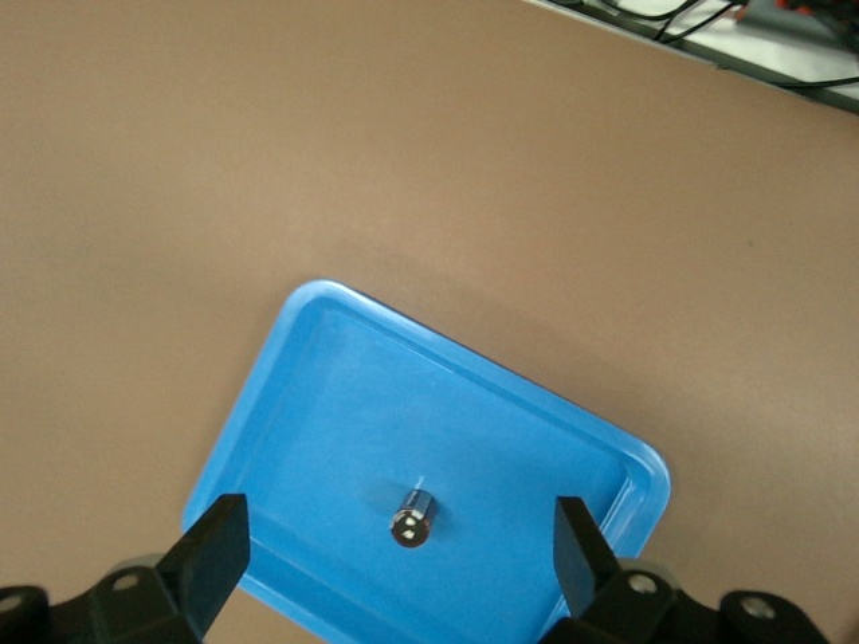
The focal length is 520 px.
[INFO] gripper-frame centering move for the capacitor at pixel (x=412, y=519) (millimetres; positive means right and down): -6, 101
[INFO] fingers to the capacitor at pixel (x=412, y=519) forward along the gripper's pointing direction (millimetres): 217
